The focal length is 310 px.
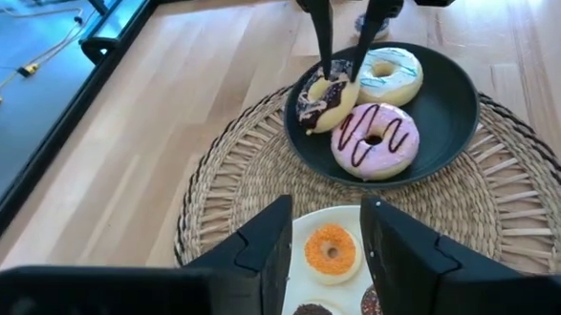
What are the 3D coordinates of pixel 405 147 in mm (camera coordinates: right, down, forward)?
(114, -9, 277)

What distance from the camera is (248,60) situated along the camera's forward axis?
47.7cm

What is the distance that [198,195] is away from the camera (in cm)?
36.0

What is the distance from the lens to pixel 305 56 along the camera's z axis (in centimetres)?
44.7

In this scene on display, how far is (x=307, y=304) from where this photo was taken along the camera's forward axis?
0.240 m

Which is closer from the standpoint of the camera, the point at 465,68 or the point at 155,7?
the point at 465,68

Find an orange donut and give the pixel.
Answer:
[330, 250]

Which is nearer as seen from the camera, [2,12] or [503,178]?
[503,178]

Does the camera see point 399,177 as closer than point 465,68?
Yes

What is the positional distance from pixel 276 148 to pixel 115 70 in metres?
0.389

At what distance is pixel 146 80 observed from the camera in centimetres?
52.4

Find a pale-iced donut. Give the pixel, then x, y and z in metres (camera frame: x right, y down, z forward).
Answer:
[390, 73], at (0.123, -0.093, 0.339)

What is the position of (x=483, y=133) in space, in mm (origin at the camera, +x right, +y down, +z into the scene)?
(203, -24, 300)

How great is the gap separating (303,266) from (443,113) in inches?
8.36

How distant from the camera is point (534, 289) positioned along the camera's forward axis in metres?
0.039

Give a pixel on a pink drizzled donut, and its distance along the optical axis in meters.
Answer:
[375, 138], 0.302 meters

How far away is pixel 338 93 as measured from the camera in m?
0.295

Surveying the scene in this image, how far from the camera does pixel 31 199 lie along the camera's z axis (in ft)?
1.448

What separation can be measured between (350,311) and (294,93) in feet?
0.764

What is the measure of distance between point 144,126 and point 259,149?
0.200 metres
